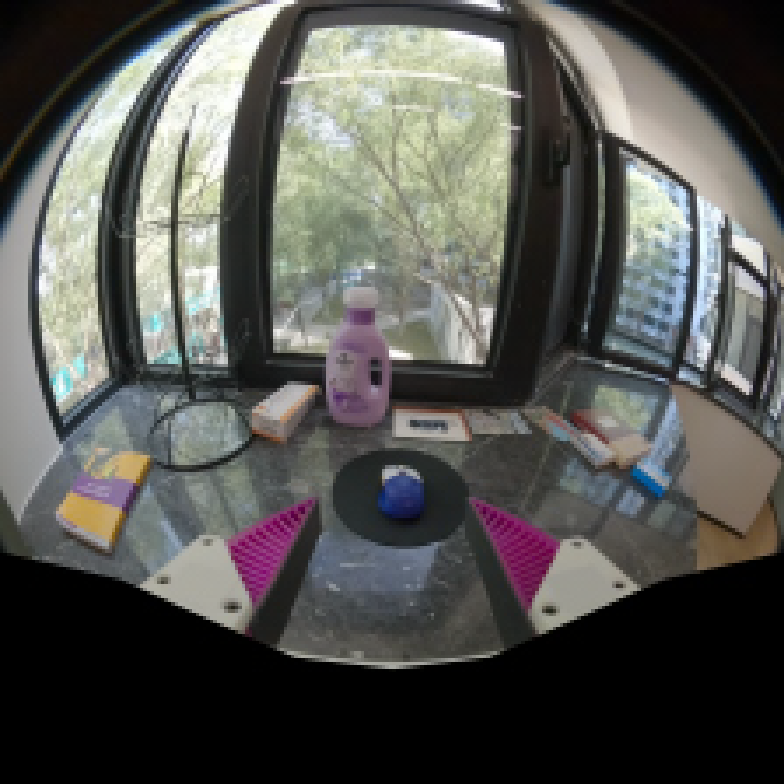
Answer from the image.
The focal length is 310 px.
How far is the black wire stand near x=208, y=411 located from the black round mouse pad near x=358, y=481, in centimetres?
41.0
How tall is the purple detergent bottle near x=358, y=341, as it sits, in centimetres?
25.9
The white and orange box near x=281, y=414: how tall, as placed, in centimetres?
5.7
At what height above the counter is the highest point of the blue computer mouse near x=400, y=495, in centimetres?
5.5
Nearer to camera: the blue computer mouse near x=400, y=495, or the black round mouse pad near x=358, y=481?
blue computer mouse
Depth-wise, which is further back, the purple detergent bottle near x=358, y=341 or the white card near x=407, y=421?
white card
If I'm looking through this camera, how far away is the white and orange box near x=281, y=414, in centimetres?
54.1
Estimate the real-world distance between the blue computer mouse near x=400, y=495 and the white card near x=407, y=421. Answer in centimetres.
26.2
